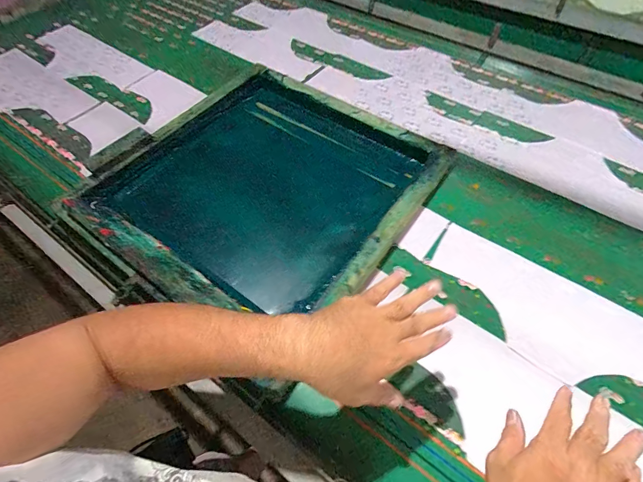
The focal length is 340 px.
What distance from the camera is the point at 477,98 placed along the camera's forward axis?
0.96 metres

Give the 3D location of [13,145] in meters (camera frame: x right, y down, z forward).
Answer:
(-0.828, -0.256, 0.912)

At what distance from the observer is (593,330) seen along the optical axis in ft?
1.94

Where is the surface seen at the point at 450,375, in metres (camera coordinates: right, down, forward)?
(0.216, 0.225, 0.568)

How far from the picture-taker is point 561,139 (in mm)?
862

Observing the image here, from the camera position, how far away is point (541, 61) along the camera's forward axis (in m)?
1.05

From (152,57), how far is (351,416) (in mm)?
1204

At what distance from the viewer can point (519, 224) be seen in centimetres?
72.5

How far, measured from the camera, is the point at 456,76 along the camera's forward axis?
39.87 inches

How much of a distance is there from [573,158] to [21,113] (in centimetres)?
141.0

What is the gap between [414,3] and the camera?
130.9 cm

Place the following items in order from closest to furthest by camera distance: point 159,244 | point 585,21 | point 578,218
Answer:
1. point 159,244
2. point 578,218
3. point 585,21

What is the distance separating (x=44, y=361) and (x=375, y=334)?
310 millimetres

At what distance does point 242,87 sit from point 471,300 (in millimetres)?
792

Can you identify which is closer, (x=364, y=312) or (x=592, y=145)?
(x=364, y=312)

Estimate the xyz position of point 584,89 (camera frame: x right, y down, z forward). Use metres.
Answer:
(0.759, -0.438, 0.978)

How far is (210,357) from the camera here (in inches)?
13.04

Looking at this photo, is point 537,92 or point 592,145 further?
point 537,92

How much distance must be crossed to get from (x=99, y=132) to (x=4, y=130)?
21.4cm

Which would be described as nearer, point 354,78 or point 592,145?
point 592,145

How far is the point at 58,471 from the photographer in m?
0.27

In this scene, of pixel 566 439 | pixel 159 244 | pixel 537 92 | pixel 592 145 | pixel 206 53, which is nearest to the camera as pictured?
pixel 566 439

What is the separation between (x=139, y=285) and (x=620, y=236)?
3.116 ft
